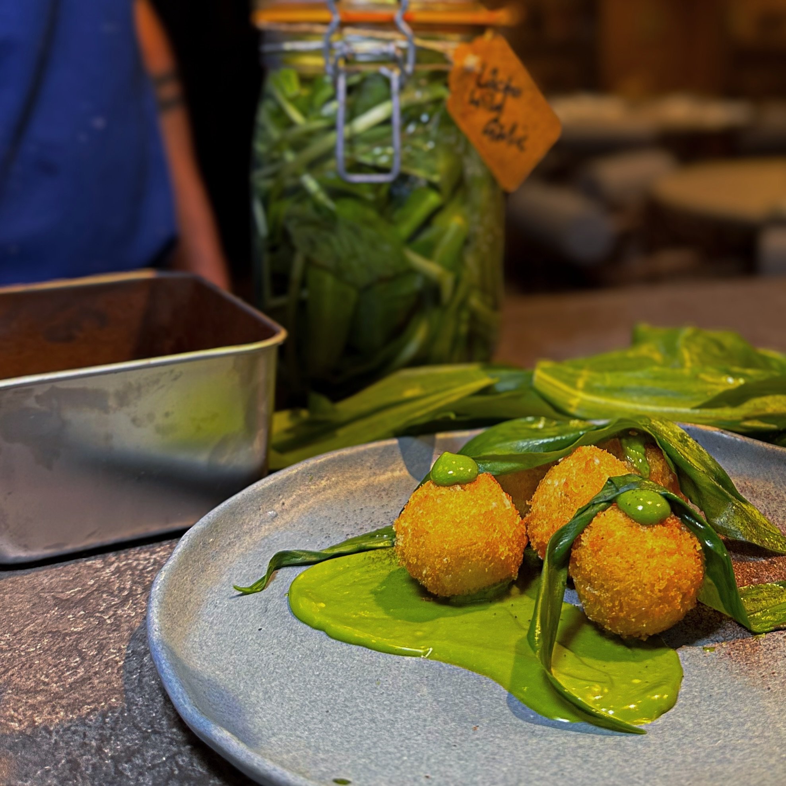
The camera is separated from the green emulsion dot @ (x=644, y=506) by 40.0 cm.
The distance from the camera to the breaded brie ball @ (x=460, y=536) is 41.4 cm.
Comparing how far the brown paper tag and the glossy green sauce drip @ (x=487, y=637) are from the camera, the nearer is the glossy green sauce drip.
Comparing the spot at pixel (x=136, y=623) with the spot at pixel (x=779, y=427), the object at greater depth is the spot at pixel (x=779, y=427).
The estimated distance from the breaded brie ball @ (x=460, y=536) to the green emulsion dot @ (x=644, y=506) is 5.7 cm.
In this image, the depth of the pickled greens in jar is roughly 54.8 cm.
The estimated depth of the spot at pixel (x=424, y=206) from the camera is 55.3 cm.
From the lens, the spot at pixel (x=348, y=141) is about 54.6 cm away.
